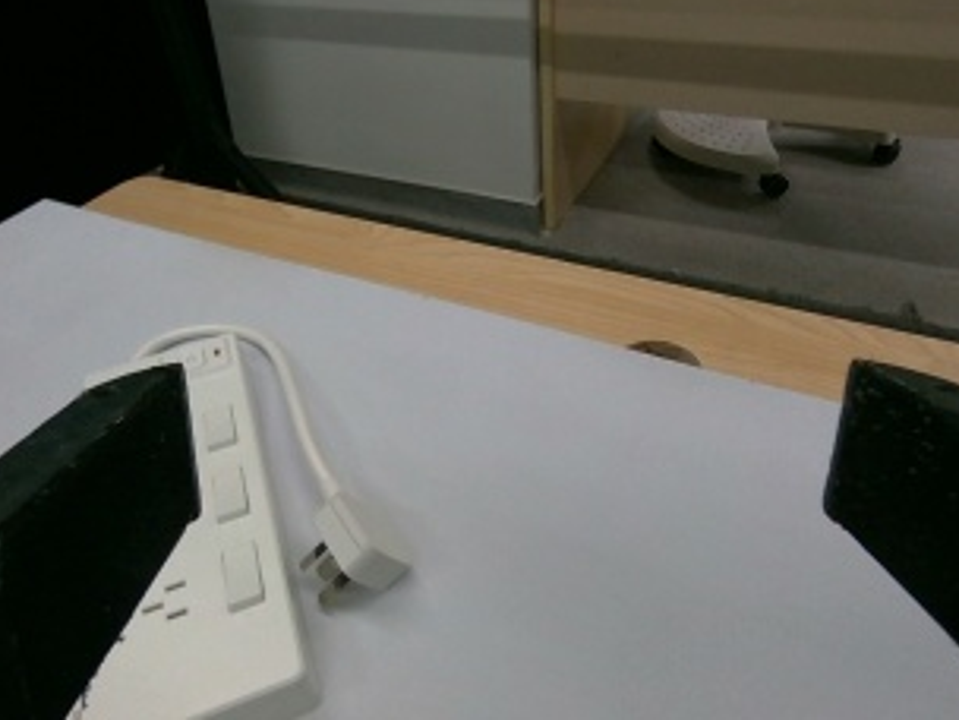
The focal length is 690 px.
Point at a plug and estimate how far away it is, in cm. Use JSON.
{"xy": [361, 554], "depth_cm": 26.5}
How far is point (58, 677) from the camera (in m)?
0.066
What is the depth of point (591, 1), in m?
1.295
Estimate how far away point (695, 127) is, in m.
1.731
